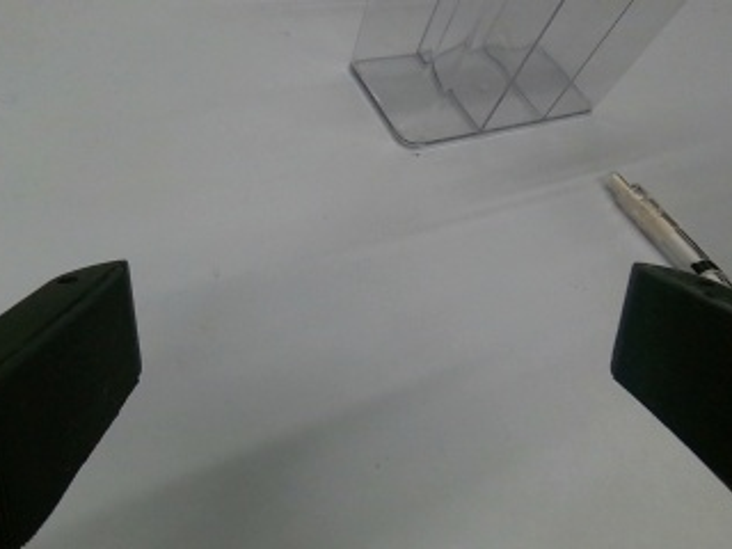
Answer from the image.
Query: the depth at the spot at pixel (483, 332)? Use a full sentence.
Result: The depth of the spot at pixel (483, 332) is 179mm.
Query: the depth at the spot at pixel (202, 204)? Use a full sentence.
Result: The depth of the spot at pixel (202, 204) is 175mm.
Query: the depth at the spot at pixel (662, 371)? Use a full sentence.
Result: The depth of the spot at pixel (662, 371) is 87mm.
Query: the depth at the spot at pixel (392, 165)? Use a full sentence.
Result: The depth of the spot at pixel (392, 165) is 210mm.
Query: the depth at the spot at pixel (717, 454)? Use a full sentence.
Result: The depth of the spot at pixel (717, 454) is 78mm.
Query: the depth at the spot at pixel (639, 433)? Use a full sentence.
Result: The depth of the spot at pixel (639, 433) is 176mm.
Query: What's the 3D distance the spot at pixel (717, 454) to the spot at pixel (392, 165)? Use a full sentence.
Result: In the real scene, the spot at pixel (717, 454) and the spot at pixel (392, 165) are separated by 157mm, point to point.
